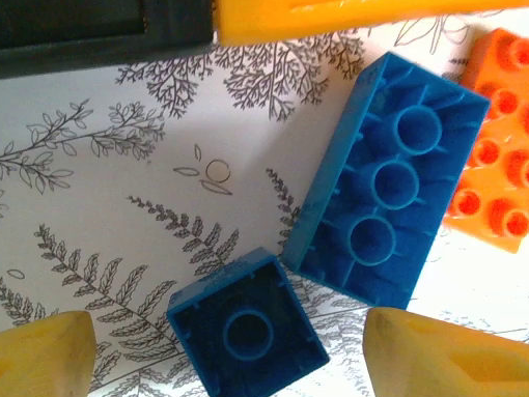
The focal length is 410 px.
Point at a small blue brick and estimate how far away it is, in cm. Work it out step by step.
Pixel: (247, 345)
Opposite edges: (192, 361), (299, 303)
Span in pixels = sqrt((299 - 192)^2 + (361 - 303)^2) = 122 px
Actual span ≈ 3.1 cm
Depth = focal length * actual span / span in pixels = 410 * 3.1 / 122 = 10.4 cm
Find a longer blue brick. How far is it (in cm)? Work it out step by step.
Pixel: (384, 200)
Opposite edges: (339, 291), (432, 74)
Span in pixels = sqrt((432 - 339)^2 + (291 - 74)^2) = 236 px
Actual span ≈ 6.3 cm
Depth = focal length * actual span / span in pixels = 410 * 6.3 / 236 = 10.9 cm
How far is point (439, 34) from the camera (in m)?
0.132
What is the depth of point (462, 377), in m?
0.061
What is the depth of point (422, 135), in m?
0.111
